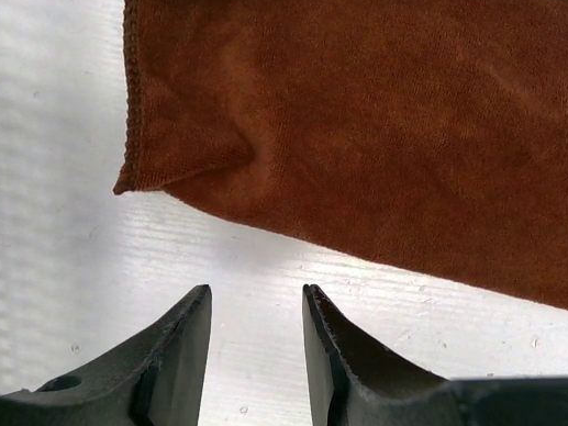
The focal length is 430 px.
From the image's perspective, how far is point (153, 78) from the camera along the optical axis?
0.581 ft

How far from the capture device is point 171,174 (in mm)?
180

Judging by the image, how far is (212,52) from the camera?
0.597ft

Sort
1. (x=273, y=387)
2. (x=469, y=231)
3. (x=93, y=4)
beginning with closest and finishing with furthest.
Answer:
(x=93, y=4), (x=469, y=231), (x=273, y=387)

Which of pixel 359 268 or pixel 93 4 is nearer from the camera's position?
pixel 93 4

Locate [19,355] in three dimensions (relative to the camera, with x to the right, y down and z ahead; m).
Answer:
(-0.132, 0.071, 0.210)

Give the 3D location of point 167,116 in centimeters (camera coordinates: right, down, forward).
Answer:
(-4.9, -4.0, 17.9)

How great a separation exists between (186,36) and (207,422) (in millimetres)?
191

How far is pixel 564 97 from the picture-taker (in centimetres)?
19.1

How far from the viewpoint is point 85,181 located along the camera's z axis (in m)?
0.19

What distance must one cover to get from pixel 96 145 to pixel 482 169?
0.573 feet

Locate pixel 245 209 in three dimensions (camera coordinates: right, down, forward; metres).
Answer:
(-0.017, -0.002, 0.194)

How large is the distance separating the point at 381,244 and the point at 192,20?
0.13 m

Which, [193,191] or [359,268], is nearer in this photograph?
[193,191]

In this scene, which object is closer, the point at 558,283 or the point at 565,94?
the point at 565,94

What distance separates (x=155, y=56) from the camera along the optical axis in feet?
0.58

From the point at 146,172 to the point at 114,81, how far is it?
45 millimetres

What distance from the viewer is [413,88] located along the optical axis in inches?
7.33

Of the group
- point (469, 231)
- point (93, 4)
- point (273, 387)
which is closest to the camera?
point (93, 4)

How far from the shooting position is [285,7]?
180mm

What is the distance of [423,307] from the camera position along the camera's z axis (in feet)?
0.72

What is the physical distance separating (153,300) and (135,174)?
0.07 metres

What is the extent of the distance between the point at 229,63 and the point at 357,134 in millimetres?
63
